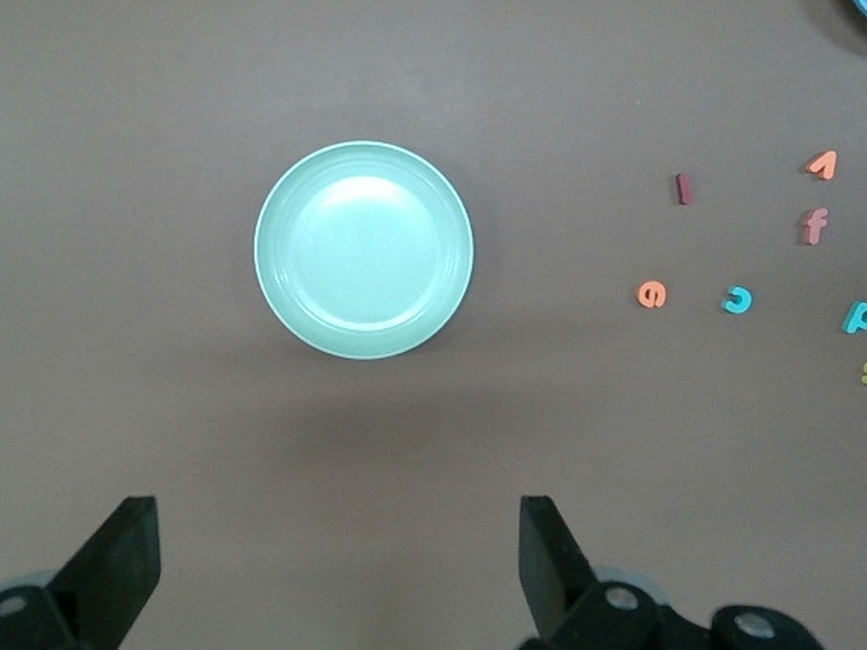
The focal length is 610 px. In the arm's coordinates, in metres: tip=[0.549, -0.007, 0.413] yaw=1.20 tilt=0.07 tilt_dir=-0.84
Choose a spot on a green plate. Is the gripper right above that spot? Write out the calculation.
Green plate: at (364, 251)
Where the gripper would land: (383, 275)
Offset right in the image ≈ -0.019 m
Offset up in the image ≈ 0.023 m
Image right, in the arm's axes = (cos(yaw), sin(yaw)) = (cos(1.20), sin(1.20)) = (0.362, 0.932)
Image up, in the arm's axes = (-sin(yaw), cos(yaw)) = (-0.932, 0.362)
Move = offset right × image right + offset up × image up = -0.019 × (0.362, 0.932) + 0.023 × (-0.932, 0.362) = (-0.028, -0.009) m
Target = tip + move = (0.549, -0.007) + (-0.028, -0.009) = (0.521, -0.016) m
Length of the move = √((-0.028)² + (-0.009)²) = 0.029 m
Lined up (within 0.02 m)? 0.029 ≥ 0.02, so no
